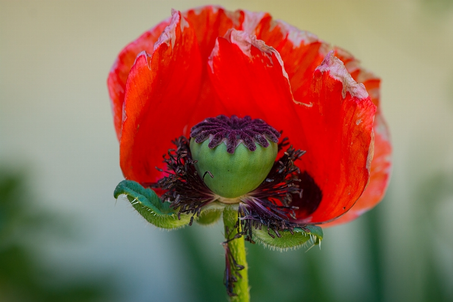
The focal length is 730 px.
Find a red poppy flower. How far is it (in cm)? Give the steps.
Position in the image: (256, 89)
Endpoints: (119, 58), (390, 148)
Span in pixels = √((390 − 119)² + (148 − 58)²) = 286 px
Real span ≈ 5.8 cm
Depth = focal length × real span ÷ span in pixels = 730 × 5.8 ÷ 286 = 14.8 cm
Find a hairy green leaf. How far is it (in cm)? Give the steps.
Position in the image: (151, 205)
Endpoints: (118, 184), (184, 225)
Span in pixels = √((184 − 118)² + (225 − 184)²) = 78 px
Real span ≈ 1.4 cm
Depth = focal length × real span ÷ span in pixels = 730 × 1.4 ÷ 78 = 13.1 cm
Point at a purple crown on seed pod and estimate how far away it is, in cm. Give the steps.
Position in the image: (234, 132)
Endpoints: (190, 130), (280, 134)
Span in pixels = √((280 − 190)² + (134 − 130)²) = 90 px
Real span ≈ 1.7 cm
Depth = focal length × real span ÷ span in pixels = 730 × 1.7 ÷ 90 = 13.8 cm
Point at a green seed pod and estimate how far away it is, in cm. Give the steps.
Position in the image: (232, 167)
Endpoints: (195, 165), (271, 167)
Span in pixels = √((271 − 195)² + (167 − 165)²) = 76 px
Real span ≈ 1.4 cm
Depth = focal length × real span ÷ span in pixels = 730 × 1.4 ÷ 76 = 13.4 cm
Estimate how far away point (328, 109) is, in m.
0.135
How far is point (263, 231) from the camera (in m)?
0.140
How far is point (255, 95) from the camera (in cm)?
15.0
